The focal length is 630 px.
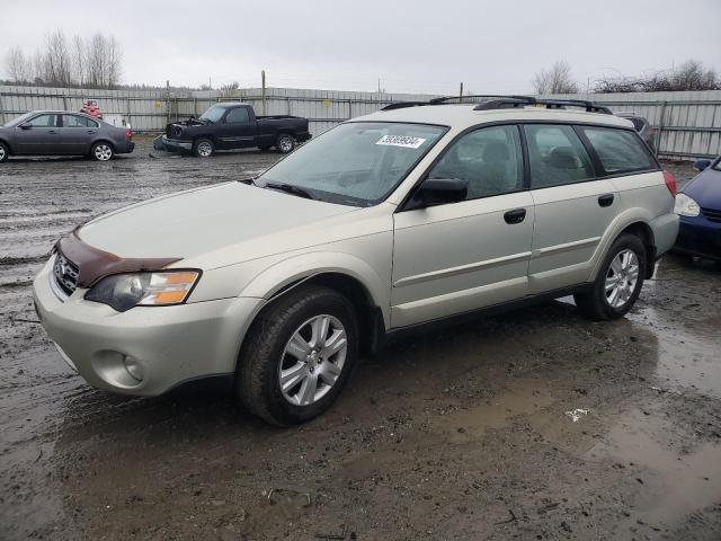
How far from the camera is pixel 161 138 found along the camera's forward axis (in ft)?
68.5

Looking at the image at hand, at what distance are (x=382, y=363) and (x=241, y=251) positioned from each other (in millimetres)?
1580

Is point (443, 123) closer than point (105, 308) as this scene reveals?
No

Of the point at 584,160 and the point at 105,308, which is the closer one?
the point at 105,308

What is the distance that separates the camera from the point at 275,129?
21.8 m

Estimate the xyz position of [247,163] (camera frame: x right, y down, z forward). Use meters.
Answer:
(-3.29, -3.09, 18.22)

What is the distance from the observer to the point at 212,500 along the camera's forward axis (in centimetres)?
278

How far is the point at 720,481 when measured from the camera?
303 centimetres

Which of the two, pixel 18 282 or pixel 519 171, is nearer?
pixel 519 171

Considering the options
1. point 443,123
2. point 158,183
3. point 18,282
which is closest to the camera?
point 443,123

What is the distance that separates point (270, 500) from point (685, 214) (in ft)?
20.4

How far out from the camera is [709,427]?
354 centimetres

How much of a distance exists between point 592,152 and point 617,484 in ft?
9.23

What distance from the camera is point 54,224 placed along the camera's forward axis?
8547mm

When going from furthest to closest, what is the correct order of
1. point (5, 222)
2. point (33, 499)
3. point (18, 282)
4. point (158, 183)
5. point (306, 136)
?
point (306, 136) → point (158, 183) → point (5, 222) → point (18, 282) → point (33, 499)

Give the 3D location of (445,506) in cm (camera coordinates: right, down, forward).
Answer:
(38, 104, 278)

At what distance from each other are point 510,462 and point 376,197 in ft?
5.41

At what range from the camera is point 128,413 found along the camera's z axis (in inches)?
138

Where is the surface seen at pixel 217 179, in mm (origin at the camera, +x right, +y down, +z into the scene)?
(-3196, -2034, 14078)

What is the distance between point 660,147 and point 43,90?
25000 mm

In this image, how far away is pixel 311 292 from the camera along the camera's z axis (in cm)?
333

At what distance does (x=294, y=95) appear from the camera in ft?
87.1

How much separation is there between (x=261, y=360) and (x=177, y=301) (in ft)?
1.69
